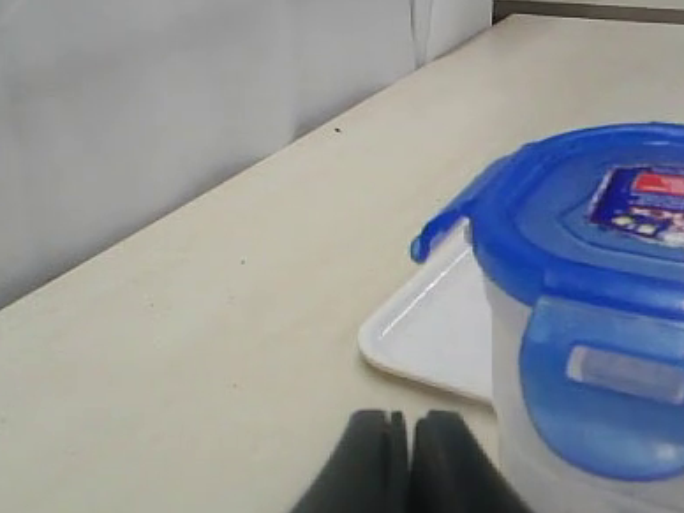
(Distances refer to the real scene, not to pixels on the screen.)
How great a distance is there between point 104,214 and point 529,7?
757 millimetres

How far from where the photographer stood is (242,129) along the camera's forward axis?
2.210ft

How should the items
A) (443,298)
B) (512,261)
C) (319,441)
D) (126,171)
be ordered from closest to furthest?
(512,261)
(319,441)
(443,298)
(126,171)

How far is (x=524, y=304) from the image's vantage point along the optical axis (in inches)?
5.80

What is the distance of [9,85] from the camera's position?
504 millimetres

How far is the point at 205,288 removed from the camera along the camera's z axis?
0.504m

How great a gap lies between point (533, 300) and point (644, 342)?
0.021 metres

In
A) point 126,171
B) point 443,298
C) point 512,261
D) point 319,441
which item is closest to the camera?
point 512,261

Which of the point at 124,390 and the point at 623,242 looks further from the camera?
the point at 124,390

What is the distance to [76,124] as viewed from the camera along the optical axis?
1.787 ft

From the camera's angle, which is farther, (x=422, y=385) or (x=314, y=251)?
(x=314, y=251)

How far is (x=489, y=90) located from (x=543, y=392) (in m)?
0.690

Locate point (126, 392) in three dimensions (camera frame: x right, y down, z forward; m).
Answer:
(-0.102, 0.064, 0.421)

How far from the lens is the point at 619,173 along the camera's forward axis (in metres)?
0.180

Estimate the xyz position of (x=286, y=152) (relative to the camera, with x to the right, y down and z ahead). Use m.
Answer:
(-0.043, -0.081, 0.690)

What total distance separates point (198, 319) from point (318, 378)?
3.58 inches

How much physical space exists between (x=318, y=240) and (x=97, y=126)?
0.153 meters

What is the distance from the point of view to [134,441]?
15.27 inches

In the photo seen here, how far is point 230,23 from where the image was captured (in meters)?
0.643

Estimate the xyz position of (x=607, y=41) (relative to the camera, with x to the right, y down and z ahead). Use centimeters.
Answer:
(28.1, -22.8, 91.0)

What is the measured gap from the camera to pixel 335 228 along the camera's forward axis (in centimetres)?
56.0

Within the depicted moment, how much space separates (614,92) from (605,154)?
61.1cm

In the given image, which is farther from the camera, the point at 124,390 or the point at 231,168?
the point at 231,168
